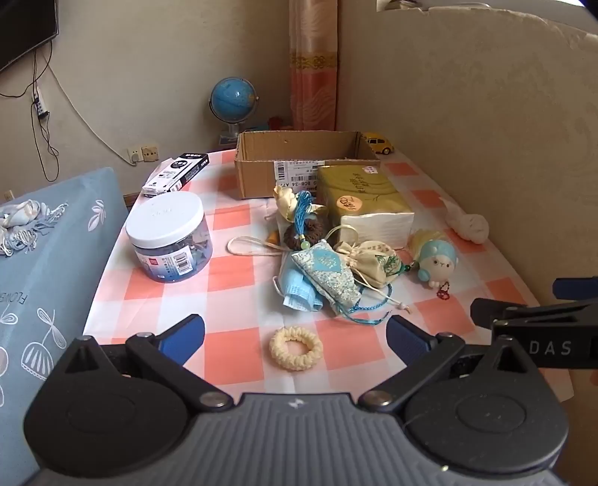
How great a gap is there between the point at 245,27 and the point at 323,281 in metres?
1.31

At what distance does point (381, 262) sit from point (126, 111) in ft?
4.71

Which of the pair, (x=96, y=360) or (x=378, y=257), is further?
(x=378, y=257)

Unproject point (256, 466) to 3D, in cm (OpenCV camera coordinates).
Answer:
(-0.7, 4.0, 4.0)

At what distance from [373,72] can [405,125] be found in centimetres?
22.3

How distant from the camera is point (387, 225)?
319 millimetres

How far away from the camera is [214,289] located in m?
0.30

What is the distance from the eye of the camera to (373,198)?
0.33 metres

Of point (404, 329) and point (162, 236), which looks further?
point (162, 236)

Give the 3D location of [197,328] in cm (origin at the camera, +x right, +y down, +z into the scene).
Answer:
(-4.8, 3.7, 12.6)

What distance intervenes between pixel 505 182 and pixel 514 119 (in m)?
0.10

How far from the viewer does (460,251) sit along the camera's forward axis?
345mm

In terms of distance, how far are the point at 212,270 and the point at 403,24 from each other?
0.65 m

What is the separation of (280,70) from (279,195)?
1149mm

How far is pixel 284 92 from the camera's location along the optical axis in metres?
1.24

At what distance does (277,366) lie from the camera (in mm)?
233

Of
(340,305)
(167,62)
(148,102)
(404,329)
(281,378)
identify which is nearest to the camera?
(404,329)

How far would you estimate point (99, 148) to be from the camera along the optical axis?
116.3cm

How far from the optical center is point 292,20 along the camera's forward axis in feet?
2.54

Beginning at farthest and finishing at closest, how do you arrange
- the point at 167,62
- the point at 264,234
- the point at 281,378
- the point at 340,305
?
the point at 167,62
the point at 264,234
the point at 340,305
the point at 281,378

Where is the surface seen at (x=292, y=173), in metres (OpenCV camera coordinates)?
(-0.005, -0.118, 0.411)

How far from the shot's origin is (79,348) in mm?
70

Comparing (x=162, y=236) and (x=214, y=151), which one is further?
(x=214, y=151)
